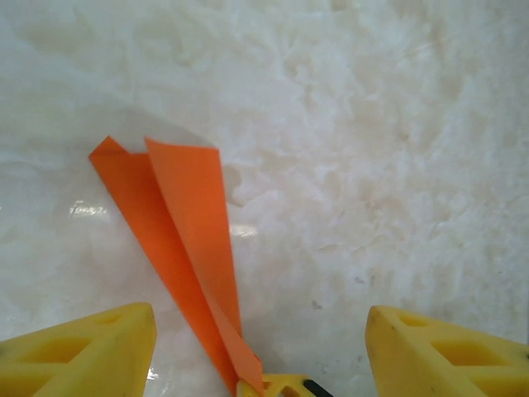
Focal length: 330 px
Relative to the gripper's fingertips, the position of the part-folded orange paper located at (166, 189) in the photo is higher.
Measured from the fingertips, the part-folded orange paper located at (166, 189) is 11.0 cm away.
